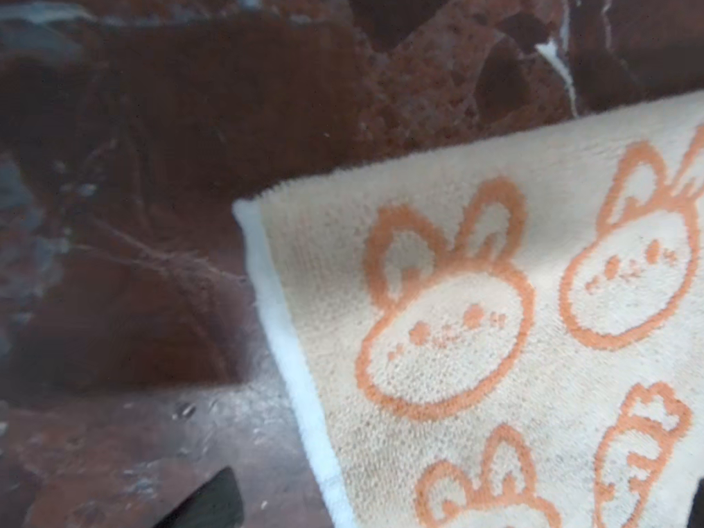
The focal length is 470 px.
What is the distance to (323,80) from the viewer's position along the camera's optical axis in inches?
4.05

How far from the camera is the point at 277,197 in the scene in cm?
10.6

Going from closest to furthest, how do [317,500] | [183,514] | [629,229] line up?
[183,514], [629,229], [317,500]

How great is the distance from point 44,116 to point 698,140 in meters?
0.146

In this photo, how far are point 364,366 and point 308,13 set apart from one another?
77 millimetres

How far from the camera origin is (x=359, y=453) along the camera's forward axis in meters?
0.133

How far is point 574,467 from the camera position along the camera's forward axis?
0.149 metres

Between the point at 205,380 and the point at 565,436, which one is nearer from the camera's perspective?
the point at 205,380

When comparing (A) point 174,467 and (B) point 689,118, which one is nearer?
(B) point 689,118

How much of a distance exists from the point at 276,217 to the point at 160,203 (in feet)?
0.076

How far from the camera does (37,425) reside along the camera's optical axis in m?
0.122

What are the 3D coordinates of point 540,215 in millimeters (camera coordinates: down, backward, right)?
(-11, -110, 47)

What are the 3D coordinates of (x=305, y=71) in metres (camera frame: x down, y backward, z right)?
(-0.038, -0.102, -0.009)

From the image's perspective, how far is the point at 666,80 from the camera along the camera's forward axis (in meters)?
0.111

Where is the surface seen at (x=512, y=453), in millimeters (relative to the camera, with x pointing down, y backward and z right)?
(56, -142, 51)

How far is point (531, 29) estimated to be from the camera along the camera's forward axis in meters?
0.103

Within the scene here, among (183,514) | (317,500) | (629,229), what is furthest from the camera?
(317,500)

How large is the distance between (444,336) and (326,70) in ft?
0.221

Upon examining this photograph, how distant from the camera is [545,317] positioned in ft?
0.414

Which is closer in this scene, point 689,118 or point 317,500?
point 689,118

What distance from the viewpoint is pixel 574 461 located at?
148 mm

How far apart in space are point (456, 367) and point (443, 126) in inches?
2.41
